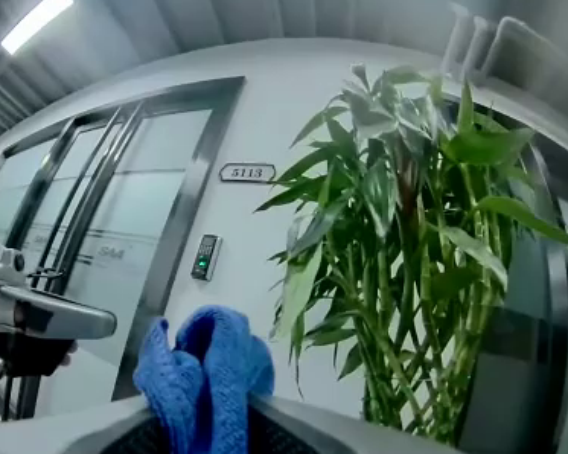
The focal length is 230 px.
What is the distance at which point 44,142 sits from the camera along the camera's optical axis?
68.45 inches

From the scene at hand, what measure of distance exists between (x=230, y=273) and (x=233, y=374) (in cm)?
80.4

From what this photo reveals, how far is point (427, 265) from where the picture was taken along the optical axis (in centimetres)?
32.9

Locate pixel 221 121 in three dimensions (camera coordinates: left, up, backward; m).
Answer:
(0.326, 0.614, -1.265)

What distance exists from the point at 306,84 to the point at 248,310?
4.381ft

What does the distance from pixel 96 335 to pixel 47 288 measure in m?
1.442

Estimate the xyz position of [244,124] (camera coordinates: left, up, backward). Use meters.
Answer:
(0.194, 0.569, -1.245)

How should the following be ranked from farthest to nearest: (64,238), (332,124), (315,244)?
(64,238)
(332,124)
(315,244)

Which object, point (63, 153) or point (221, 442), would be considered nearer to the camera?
point (221, 442)

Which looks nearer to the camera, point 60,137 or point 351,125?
point 351,125

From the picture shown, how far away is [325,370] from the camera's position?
67.8 cm

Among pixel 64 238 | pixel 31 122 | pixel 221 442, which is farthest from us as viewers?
pixel 31 122

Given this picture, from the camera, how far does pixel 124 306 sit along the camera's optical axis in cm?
85.7

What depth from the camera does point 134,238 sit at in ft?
3.369

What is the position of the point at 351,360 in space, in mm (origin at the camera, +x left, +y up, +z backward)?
(-212, -370, -603)

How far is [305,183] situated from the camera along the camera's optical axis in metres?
0.414

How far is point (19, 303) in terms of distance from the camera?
0.095 meters

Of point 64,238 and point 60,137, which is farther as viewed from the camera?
point 60,137

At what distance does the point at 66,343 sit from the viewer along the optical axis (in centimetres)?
12.9

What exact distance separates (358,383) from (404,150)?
0.689m

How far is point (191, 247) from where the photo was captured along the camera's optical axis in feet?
2.999

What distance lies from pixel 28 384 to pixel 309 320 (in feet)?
5.496

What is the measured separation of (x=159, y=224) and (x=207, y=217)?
295 millimetres
